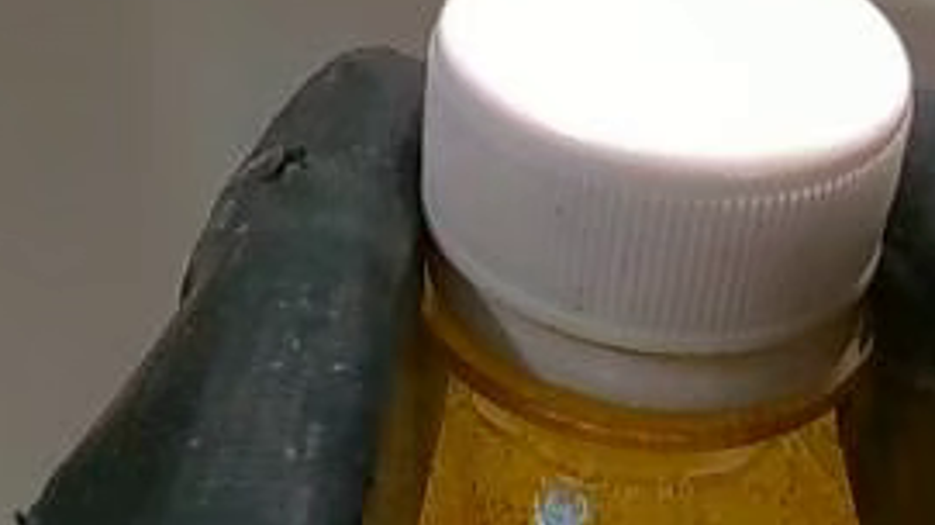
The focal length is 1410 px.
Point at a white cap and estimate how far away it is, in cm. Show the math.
Position in the image: (671, 108)
Endpoints: (429, 110), (894, 168)
Span in the image = sqrt((894 - 429)^2 + (168 - 110)^2) = 469 px
Actual span: about 2.5 cm
Depth = focal length * actual span / span in the image = 1410 * 2.5 / 469 = 7.5 cm
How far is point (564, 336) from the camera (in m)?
0.076
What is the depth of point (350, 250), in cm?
7.1
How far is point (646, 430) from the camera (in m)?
0.077
